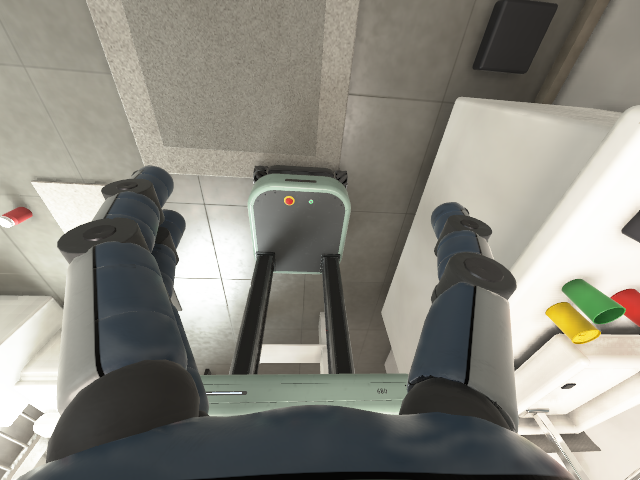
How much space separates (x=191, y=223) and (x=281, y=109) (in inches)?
33.72

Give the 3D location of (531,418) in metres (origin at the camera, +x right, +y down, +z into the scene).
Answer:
(0.747, 0.630, 0.848)

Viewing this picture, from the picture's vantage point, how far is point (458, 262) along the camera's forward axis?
83 millimetres

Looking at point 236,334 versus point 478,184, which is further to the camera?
point 236,334

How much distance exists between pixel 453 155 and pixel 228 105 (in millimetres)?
971

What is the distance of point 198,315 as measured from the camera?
1.96m

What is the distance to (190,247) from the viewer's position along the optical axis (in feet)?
5.10

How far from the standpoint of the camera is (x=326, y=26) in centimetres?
93.7

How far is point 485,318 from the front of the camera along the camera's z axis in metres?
0.06

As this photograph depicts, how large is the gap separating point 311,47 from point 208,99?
1.614ft

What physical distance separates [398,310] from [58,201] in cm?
196.6

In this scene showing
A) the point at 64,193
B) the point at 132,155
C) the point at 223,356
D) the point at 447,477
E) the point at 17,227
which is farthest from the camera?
the point at 223,356

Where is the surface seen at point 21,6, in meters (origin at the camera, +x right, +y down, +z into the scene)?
(-1.100, -0.861, 0.885)

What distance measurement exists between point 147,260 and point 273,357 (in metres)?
1.95

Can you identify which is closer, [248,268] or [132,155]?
[132,155]

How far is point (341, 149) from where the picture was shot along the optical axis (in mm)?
1217

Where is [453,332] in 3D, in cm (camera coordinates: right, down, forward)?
(3.4, 2.3, 6.1)

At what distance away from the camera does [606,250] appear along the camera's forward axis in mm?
473

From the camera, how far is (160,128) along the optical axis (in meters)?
1.12

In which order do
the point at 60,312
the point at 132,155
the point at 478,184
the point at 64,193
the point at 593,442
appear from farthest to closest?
1. the point at 60,312
2. the point at 64,193
3. the point at 132,155
4. the point at 593,442
5. the point at 478,184

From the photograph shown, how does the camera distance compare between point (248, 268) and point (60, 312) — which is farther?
point (60, 312)

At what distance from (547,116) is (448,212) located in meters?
0.70

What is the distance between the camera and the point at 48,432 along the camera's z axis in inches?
65.47
